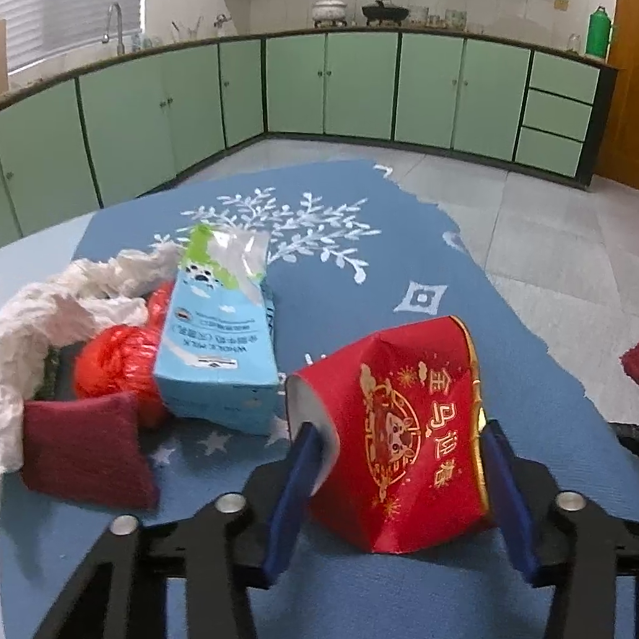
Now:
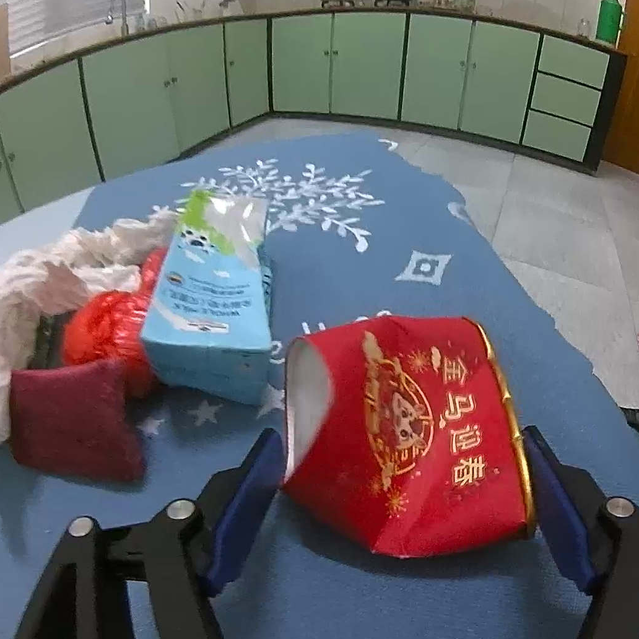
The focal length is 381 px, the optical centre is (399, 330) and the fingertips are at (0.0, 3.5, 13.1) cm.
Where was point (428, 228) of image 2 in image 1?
[423, 258]
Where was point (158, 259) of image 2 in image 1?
[164, 293]
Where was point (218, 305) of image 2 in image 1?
[226, 340]
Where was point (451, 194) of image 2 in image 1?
[446, 224]
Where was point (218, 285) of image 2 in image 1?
[224, 320]
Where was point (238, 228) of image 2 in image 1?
[241, 262]
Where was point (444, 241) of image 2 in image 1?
[440, 271]
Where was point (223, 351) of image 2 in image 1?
[234, 386]
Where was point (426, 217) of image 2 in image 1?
[422, 247]
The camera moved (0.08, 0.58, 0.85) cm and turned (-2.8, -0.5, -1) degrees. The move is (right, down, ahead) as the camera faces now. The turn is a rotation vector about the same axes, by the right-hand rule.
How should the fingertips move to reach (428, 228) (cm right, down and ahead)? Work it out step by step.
Match in image 1: (423, 258)
Lens distortion: too large to triangulate
Depth: about 23.4 cm
Right of the camera: about 1.8 cm
Down from the camera: about -6.5 cm
Offset = (right, down, depth) - fingertips = (1.8, -6.5, 23.4) - (0.0, 3.5, 13.1) = (1.8, -10.0, 10.3) cm
Would closing now pinch that exact spot? no
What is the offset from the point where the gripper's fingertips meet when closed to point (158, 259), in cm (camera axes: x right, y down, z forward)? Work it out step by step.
Match in image 1: (164, 293)
Lens distortion: too large to triangulate
Depth: about 15.3 cm
Right of the camera: about -11.6 cm
Down from the camera: about -3.4 cm
Offset = (right, down, depth) - fingertips = (-11.6, -3.4, 15.3) - (0.0, 3.5, 13.1) = (-11.6, -6.9, 2.2) cm
Would closing now pinch that exact spot? no
